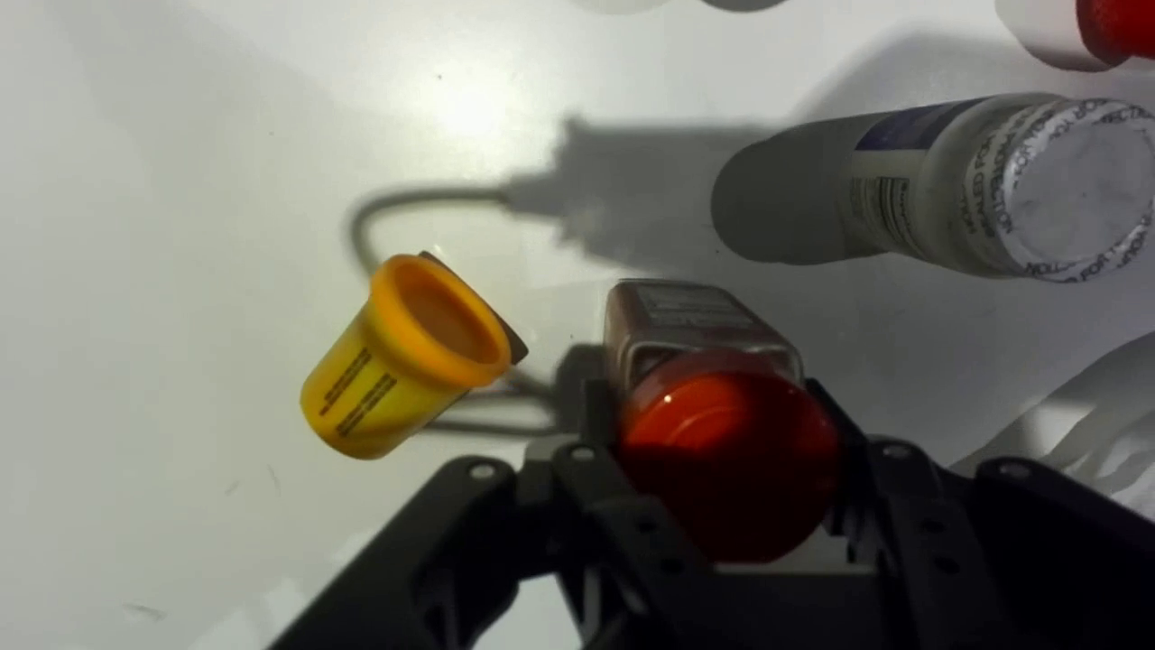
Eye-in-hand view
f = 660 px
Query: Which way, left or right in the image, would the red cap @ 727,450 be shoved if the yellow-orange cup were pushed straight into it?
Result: right
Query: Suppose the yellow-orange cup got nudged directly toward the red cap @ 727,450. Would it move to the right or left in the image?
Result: right
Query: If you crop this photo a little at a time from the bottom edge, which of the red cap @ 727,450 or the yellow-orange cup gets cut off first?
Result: the red cap
